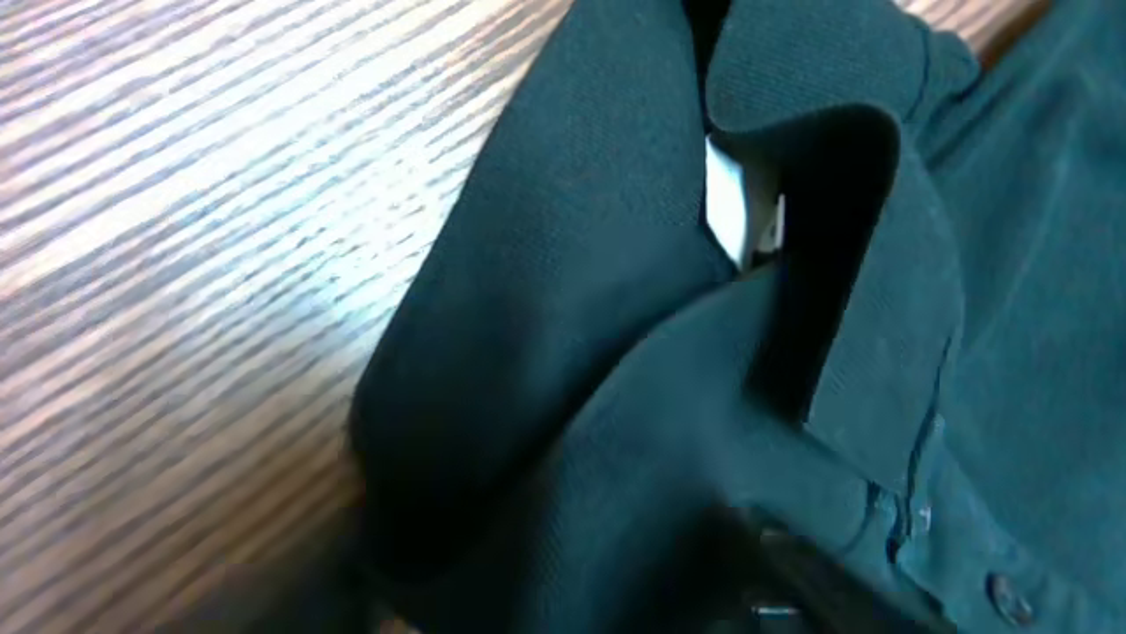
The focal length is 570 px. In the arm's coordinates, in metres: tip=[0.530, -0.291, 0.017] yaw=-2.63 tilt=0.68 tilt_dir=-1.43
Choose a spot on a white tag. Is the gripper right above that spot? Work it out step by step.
White tag: at (739, 201)
Spot straight below the gripper: (559, 520)
Offset right in the picture ≈ 0.041 m
Offset up in the picture ≈ 0.063 m
Picture right, in the arm's axes = (cos(yaw), sin(yaw)) = (cos(-2.63), sin(-2.63)) = (-0.872, -0.490)
Picture up, in the arm's axes = (-sin(yaw), cos(yaw)) = (0.490, -0.872)
Move = offset right × picture right + offset up × picture up = 0.041 × (-0.872, -0.490) + 0.063 × (0.490, -0.872) = (-0.005, -0.075) m
Target = tip + move = (0.530, -0.291) + (-0.005, -0.075) = (0.525, -0.366) m
Length of the move = √((-0.005)² + (-0.075)²) = 0.075 m
Lined up (within 0.02 m)? 0.075 ≥ 0.02, so no
